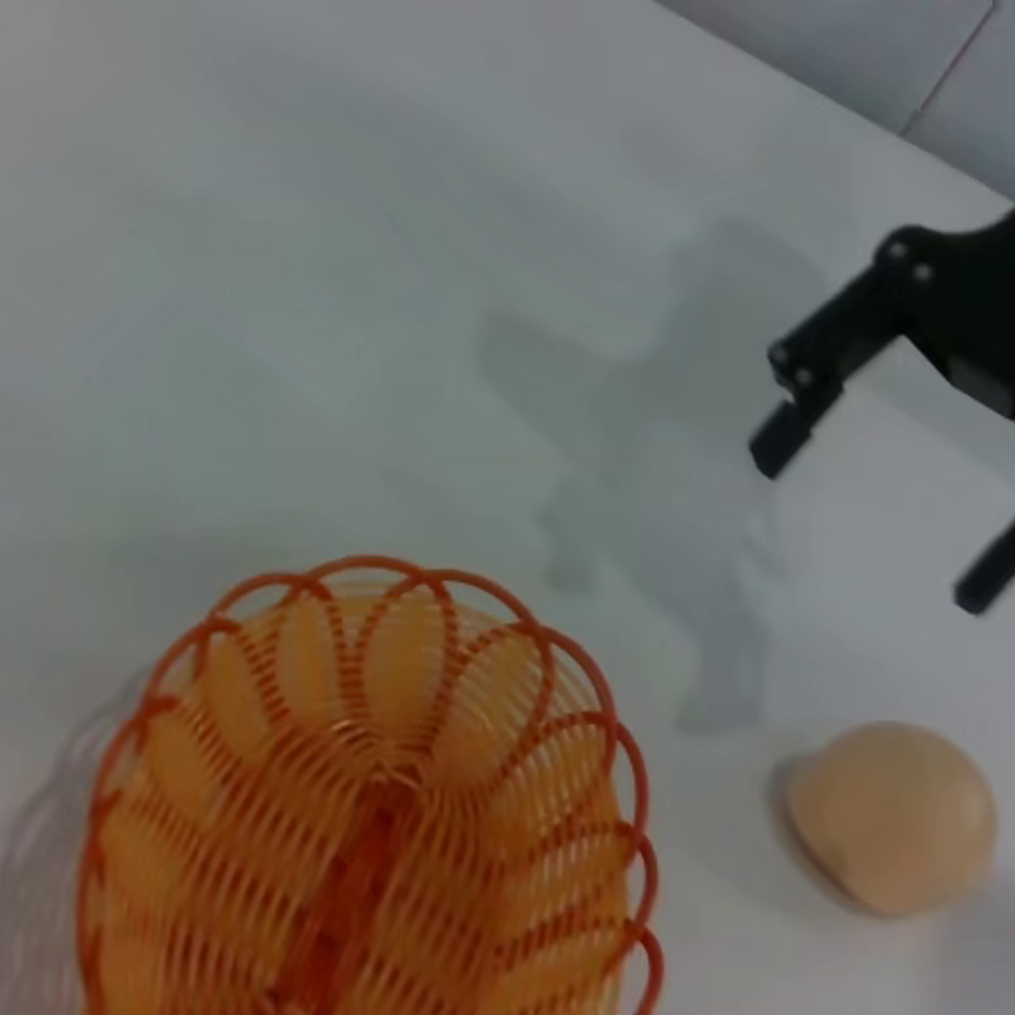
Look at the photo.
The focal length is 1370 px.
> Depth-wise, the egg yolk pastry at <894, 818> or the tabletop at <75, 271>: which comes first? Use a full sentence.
Between the egg yolk pastry at <894, 818> and the tabletop at <75, 271>, the one more in the foreground is the egg yolk pastry.
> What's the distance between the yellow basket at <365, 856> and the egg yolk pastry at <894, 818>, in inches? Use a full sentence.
Taking depth into account, the yellow basket at <365, 856> and the egg yolk pastry at <894, 818> are 6.2 in apart.
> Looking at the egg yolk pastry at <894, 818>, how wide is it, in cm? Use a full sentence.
The egg yolk pastry at <894, 818> has a width of 5.8 cm.
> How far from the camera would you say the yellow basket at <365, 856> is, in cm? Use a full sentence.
The z-distance from the camera to the yellow basket at <365, 856> is 34.7 cm.
